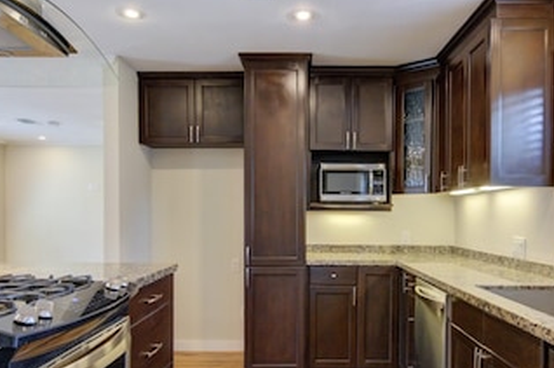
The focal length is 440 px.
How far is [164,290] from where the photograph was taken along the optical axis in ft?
8.40

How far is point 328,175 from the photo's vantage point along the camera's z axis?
3793 millimetres

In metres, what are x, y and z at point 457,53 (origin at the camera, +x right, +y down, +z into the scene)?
(1.27, -0.90, 3.13)

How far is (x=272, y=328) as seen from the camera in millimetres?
3491

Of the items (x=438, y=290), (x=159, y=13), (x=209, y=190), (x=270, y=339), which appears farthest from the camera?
(x=209, y=190)

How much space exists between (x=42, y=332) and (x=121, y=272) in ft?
3.73

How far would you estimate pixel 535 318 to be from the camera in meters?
1.45

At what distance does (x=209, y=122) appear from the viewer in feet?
13.1

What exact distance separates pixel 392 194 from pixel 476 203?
71 cm

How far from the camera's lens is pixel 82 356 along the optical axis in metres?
1.43

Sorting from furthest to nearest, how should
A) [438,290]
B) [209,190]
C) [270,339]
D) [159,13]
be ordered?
[209,190]
[270,339]
[159,13]
[438,290]

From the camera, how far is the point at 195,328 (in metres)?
4.27

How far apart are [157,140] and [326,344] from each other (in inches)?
89.6

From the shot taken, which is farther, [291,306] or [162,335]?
[291,306]

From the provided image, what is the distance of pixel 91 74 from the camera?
364cm

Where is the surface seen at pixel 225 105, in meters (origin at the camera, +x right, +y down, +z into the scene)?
(-0.44, -0.67, 4.00)

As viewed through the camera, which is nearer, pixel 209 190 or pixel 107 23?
pixel 107 23

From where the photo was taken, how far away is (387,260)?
11.7 feet

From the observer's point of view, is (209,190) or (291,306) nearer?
(291,306)

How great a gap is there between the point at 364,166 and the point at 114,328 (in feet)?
8.45

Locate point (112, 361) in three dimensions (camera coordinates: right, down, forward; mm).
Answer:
(-621, 680, 1664)

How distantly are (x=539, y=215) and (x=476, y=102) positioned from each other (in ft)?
2.58

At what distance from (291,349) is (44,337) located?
8.28 feet
